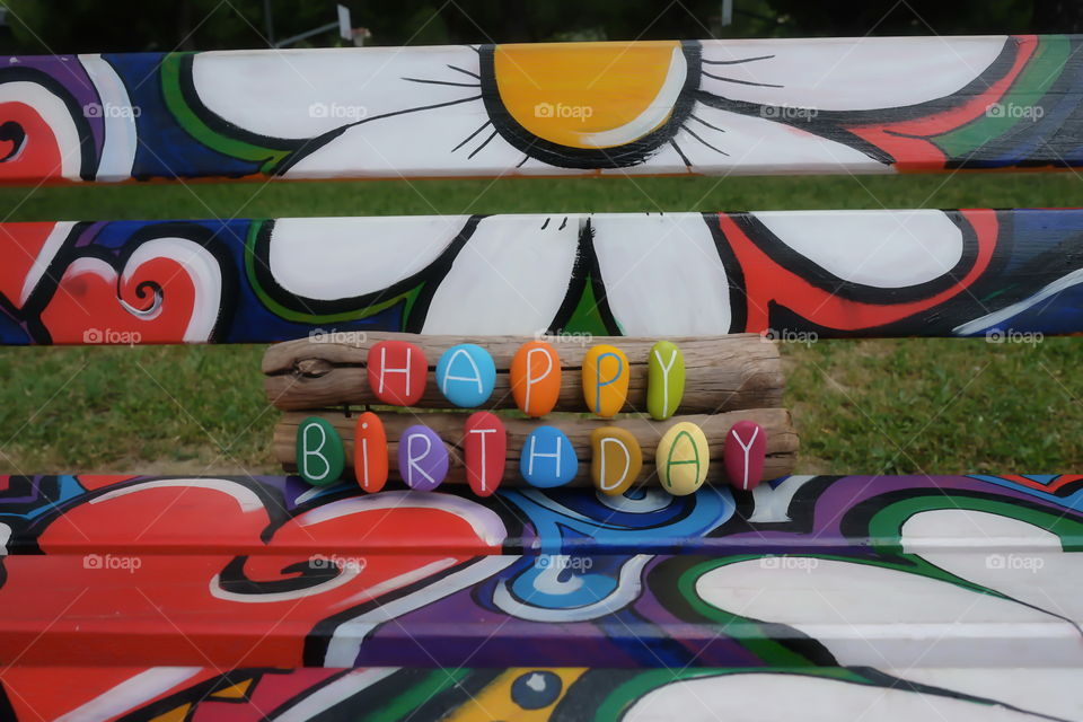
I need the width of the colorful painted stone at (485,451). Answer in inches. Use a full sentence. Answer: A grasp on the colorful painted stone at (485,451) requires a jaw opening of about 1.1 in.
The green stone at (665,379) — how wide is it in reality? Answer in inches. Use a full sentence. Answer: The span of the green stone at (665,379) from edge to edge is 1.0 in.
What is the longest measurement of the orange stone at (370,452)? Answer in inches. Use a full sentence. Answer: Physically, the orange stone at (370,452) is about 2.3 in in length.
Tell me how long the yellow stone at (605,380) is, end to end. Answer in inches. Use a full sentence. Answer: The span of the yellow stone at (605,380) along its longest direction is 2.1 in.
